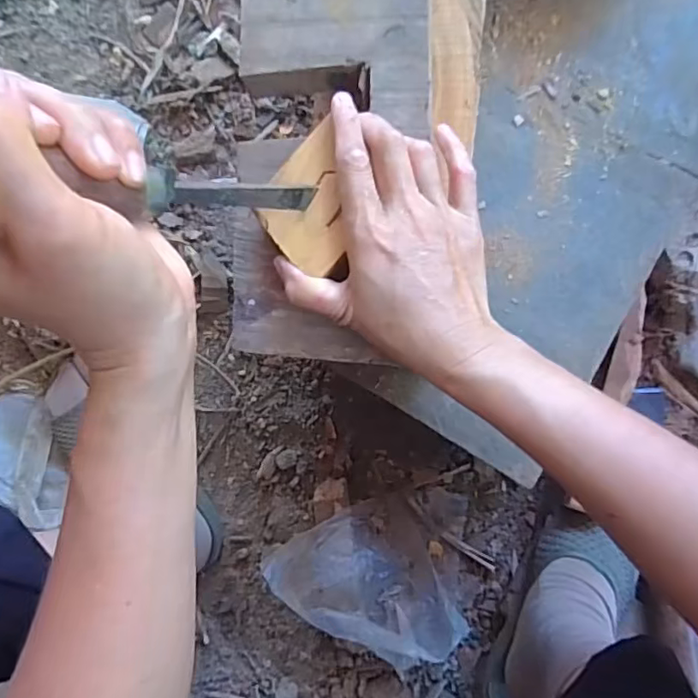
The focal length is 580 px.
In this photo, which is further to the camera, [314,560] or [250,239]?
[314,560]

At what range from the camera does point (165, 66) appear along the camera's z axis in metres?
0.581

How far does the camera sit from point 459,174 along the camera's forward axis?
33.3 cm

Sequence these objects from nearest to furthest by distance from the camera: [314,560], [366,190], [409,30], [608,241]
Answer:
[366,190], [409,30], [608,241], [314,560]

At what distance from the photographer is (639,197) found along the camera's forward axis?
410 mm

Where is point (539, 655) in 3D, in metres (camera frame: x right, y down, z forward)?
(0.135, 0.215, 0.421)

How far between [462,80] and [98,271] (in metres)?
0.303

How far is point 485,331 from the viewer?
0.312 meters

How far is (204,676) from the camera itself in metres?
0.579

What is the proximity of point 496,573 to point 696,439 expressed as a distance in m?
0.213

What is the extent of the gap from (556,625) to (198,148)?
0.531m

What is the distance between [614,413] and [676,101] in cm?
27.1

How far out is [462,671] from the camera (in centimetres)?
55.2

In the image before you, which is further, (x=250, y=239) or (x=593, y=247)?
(x=593, y=247)

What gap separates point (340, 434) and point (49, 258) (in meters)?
0.418

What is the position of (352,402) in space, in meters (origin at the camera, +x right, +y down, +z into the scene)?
(0.003, 0.049, 0.561)

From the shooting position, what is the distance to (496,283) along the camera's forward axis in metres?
0.428

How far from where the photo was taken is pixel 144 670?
0.777ft

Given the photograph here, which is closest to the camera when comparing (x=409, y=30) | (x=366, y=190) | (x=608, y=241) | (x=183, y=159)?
(x=366, y=190)

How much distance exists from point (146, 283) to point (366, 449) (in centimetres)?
39.3

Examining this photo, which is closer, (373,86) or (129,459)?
(129,459)

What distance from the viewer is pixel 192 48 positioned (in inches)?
22.79

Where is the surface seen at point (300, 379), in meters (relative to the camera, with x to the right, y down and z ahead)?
(-0.049, 0.028, 0.578)
